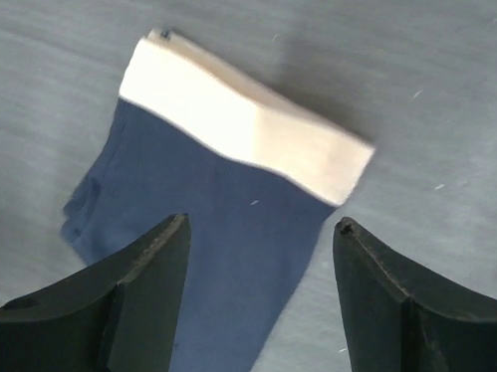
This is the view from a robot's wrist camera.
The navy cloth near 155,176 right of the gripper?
no
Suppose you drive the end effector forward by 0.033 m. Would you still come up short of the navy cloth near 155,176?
yes
